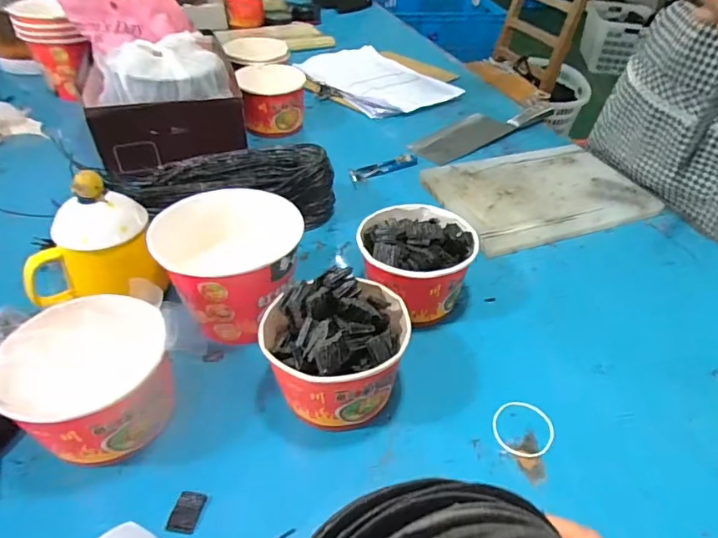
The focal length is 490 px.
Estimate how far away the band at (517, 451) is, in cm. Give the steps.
Endpoints: (491, 429), (554, 429)
Actual span ≈ 5.6 cm
Span in pixels = 554 - 491 = 63 px
Depth = focal length × actual span / span in pixels = 490 × 5.6 / 63 = 43.6 cm
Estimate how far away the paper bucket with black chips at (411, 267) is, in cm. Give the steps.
Endpoints: (356, 242), (479, 242)
Actual span ≈ 13.1 cm
Span in pixels = 479 - 356 = 123 px
Depth = focal length × actual span / span in pixels = 490 × 13.1 / 123 = 52.2 cm
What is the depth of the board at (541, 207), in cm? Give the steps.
Endpoints: (419, 175), (662, 209)
Actual span ≈ 35.9 cm
Span in pixels = √((662 - 419)² + (209 - 175)²) = 245 px
Depth = focal length × actual span / span in pixels = 490 × 35.9 / 245 = 71.8 cm
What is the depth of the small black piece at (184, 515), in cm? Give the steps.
Endpoints: (195, 491), (177, 533)
Actual span ≈ 3.4 cm
Span in pixels = √((195 - 177)² + (533 - 491)²) = 46 px
Depth = focal length × actual span / span in pixels = 490 × 3.4 / 46 = 36.2 cm
